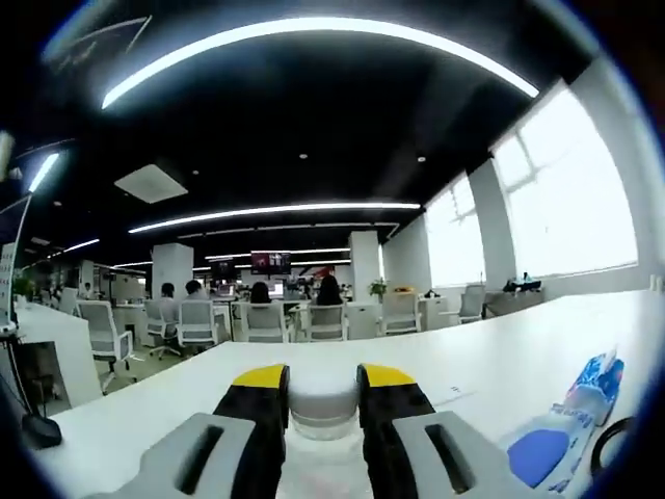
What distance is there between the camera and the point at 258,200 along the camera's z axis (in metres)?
3.940

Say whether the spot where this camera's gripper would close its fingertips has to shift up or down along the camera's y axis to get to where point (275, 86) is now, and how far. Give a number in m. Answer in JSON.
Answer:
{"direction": "up", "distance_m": 1.828}

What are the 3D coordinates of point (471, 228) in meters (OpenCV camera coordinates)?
(2.206, -0.538, 2.856)

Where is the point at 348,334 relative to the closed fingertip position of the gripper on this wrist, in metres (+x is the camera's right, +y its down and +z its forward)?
(0.280, 0.921, 2.777)

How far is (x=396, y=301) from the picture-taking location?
2.755 meters

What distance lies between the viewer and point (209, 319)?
8.004 ft

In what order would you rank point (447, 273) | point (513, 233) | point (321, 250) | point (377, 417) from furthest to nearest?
point (321, 250) → point (447, 273) → point (513, 233) → point (377, 417)

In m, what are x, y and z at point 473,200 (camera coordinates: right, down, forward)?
(2.169, -0.941, 2.681)

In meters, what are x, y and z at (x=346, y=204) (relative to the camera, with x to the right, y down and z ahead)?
(0.356, -1.145, 4.198)

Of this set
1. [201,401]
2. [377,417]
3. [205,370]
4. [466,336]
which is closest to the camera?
[377,417]

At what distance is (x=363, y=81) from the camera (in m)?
1.630

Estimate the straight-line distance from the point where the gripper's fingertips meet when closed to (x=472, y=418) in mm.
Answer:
308

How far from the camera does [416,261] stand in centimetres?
492.9

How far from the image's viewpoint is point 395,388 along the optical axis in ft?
0.270

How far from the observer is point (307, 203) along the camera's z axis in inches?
161.00

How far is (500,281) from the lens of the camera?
2173 millimetres

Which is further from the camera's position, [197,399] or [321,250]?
[321,250]

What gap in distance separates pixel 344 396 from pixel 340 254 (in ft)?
15.942

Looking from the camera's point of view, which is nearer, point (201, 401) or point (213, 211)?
point (201, 401)

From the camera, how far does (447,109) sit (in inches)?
72.05

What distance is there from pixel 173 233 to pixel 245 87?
3.884 meters

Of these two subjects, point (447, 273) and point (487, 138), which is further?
point (447, 273)

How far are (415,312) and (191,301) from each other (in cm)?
289.4

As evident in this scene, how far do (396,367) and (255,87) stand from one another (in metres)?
2.500

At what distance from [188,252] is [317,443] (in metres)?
5.177

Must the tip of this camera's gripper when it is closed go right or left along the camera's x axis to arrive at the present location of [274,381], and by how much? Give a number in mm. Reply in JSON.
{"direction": "left", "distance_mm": 22}

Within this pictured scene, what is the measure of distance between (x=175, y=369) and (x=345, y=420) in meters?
0.630
